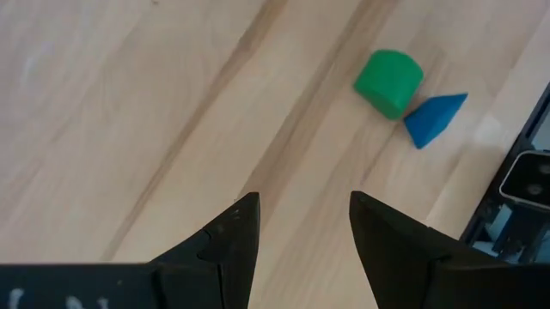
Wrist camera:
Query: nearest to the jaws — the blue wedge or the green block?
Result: The green block sits closer.
